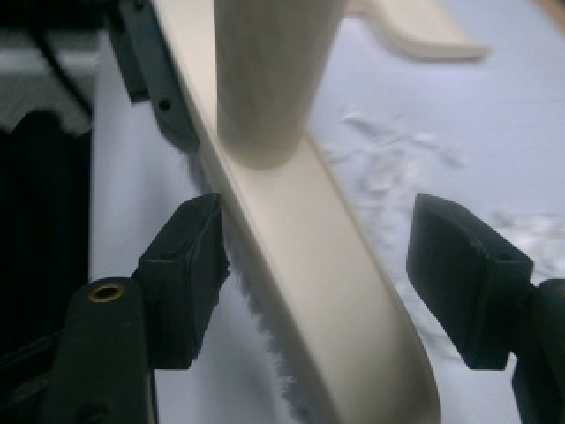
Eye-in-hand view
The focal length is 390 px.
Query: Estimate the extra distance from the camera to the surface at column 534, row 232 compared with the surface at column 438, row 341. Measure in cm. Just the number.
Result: 5.5
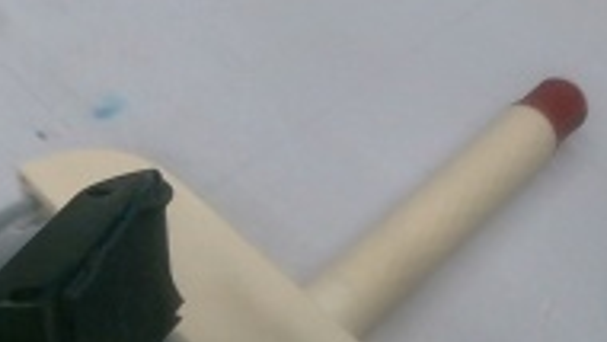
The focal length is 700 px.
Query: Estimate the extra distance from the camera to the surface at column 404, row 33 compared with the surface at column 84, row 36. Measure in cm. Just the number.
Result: 3.9
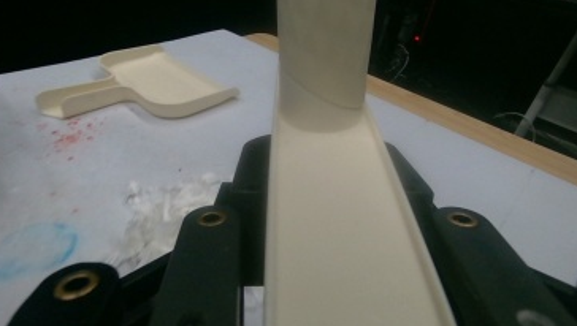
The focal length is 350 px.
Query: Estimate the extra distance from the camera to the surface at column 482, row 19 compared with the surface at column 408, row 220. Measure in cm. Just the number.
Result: 149.6
